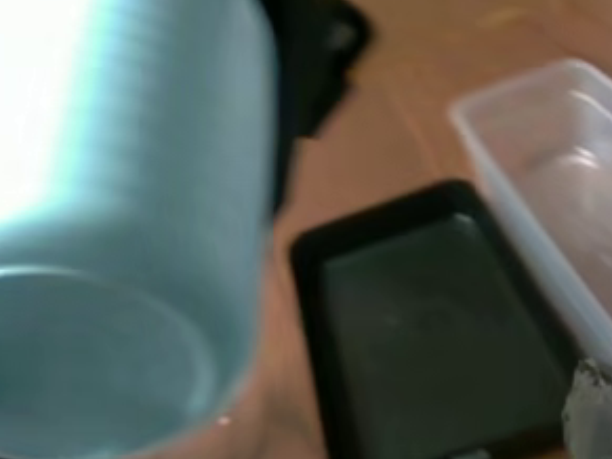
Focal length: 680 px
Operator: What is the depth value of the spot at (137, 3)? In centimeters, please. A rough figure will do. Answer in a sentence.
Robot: The photo places the spot at (137, 3) at a depth of 12 centimeters.
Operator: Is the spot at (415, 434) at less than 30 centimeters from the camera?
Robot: no
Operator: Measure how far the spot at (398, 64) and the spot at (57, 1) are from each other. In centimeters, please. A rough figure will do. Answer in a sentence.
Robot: The spot at (398, 64) and the spot at (57, 1) sit about 88 centimeters from each other.
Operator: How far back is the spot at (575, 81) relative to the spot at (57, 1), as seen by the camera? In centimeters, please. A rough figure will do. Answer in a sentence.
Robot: Relative to the camera, the spot at (575, 81) is deeper than the spot at (57, 1) by 53 centimeters.
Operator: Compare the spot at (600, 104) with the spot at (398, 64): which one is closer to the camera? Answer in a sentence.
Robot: Of the spot at (600, 104) and the spot at (398, 64), the camera is closer to the spot at (600, 104).
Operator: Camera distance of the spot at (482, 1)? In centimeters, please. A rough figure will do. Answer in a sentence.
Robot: The range from the camera to the spot at (482, 1) is 93 centimeters.
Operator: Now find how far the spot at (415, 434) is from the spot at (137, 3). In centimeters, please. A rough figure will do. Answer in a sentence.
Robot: The 3D distance between the spot at (137, 3) and the spot at (415, 434) comes to 45 centimeters.
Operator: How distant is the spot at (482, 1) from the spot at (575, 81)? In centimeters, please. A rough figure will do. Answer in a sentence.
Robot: Measured point to point, the spot at (575, 81) and the spot at (482, 1) are 34 centimeters apart.
